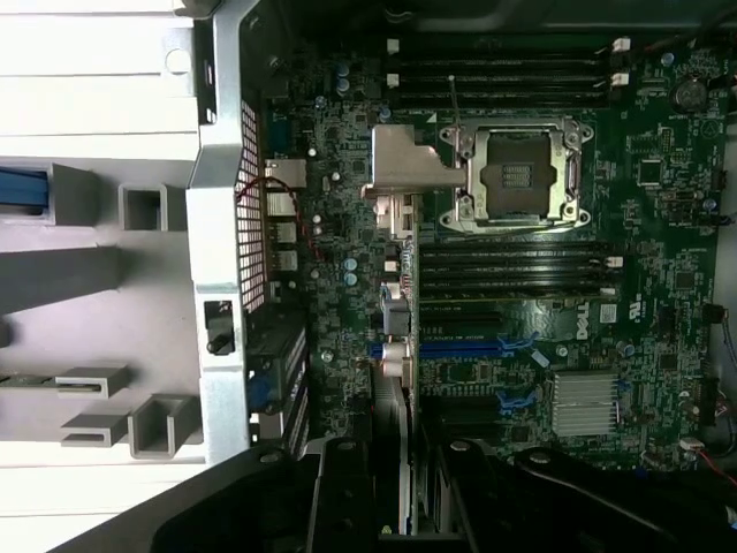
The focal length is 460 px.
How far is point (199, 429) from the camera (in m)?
0.339
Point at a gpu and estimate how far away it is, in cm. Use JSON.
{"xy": [397, 460], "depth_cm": 13.3}
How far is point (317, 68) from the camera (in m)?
0.292
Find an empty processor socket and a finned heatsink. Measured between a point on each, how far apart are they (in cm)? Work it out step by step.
Empty processor socket: at (515, 173), depth ≈ 29.9 cm
Finned heatsink: at (585, 403), depth ≈ 31.4 cm
Gap in the image plane ≈ 16.6 cm
Depth gap = 31.4 - 29.9 = 1.5 cm
Total distance = sqrt(gap in the image plane^2 + depth gap^2) = sqrt(16.6^2 + 1.5^2) = 16.7 cm
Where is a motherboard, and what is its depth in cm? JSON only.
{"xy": [656, 186], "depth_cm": 30.4}
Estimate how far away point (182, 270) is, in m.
0.323
